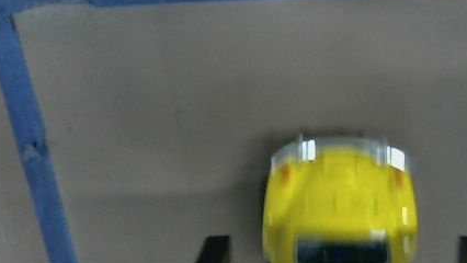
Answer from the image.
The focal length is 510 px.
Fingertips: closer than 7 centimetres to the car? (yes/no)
Yes.
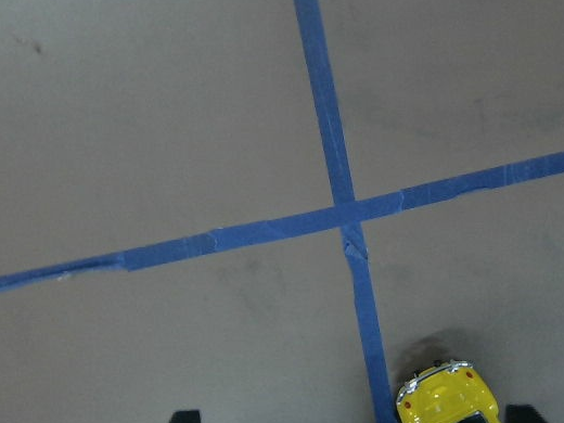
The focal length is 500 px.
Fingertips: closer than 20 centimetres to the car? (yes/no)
Yes.
